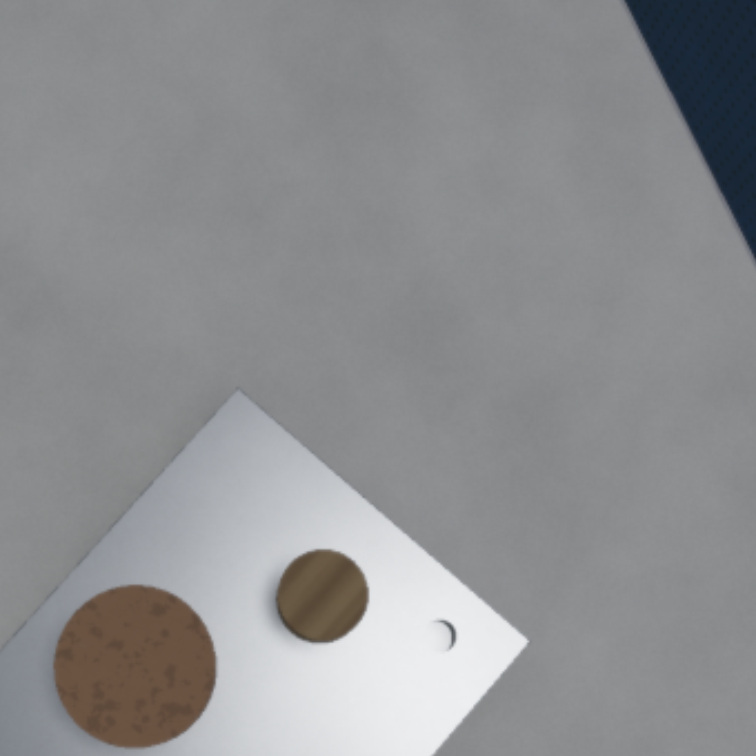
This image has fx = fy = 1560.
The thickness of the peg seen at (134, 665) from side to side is 4 centimetres.
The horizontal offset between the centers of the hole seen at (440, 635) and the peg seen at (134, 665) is 7 centimetres.
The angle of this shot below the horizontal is 76°.
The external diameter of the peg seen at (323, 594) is 2 centimetres.
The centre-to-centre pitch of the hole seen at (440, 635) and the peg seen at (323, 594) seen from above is 3 centimetres.
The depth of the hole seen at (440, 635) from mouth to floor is 1 centimetre.
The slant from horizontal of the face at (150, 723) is 0°.
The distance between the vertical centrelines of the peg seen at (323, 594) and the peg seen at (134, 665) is 5 centimetres.
